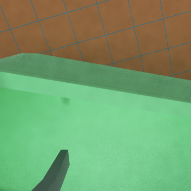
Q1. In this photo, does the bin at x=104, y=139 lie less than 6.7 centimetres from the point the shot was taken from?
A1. no

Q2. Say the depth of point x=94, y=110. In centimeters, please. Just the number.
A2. 13.8

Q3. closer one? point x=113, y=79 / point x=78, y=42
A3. point x=113, y=79

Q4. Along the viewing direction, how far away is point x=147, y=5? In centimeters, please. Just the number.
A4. 11.0

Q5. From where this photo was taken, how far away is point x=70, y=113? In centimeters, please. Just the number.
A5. 14.0

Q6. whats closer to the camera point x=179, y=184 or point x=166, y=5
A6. point x=166, y=5

